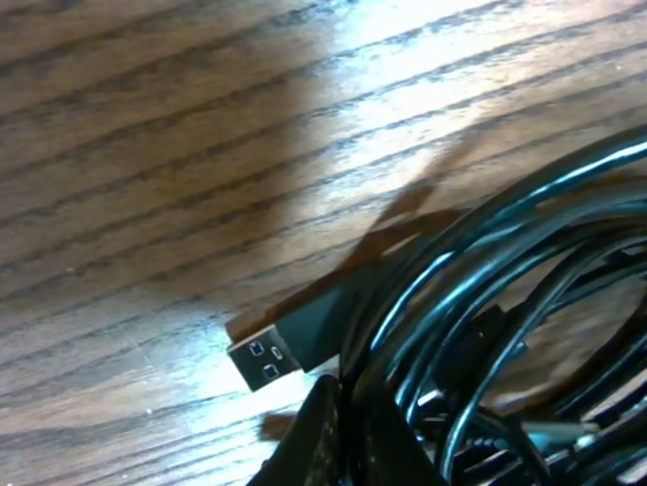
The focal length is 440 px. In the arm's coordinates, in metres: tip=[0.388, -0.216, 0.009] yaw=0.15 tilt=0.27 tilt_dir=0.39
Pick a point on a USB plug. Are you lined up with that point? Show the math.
USB plug: pixel (274, 357)
Spot straight below the gripper: (338, 360)
Error right in the image ≈ -0.016 m
Error up in the image ≈ 0.003 m
Image right, in the arm's axes = (cos(yaw), sin(yaw)) = (cos(0.15), sin(0.15)) = (0.989, 0.149)
Image up, in the arm's axes = (-sin(yaw), cos(yaw)) = (-0.149, 0.989)
Move = error right · image right + error up · image up = -0.016 · (0.989, 0.149) + 0.003 · (-0.149, 0.989) = (-0.016, 0.001) m
Goal = tip + move = (0.388, -0.216) + (-0.016, 0.001) = (0.372, -0.215) m
Distance to move = √((-0.016)² + 0.001²) = 0.016 m
Lined up (within 0.02 m)? 0.016 < 0.02, so yes
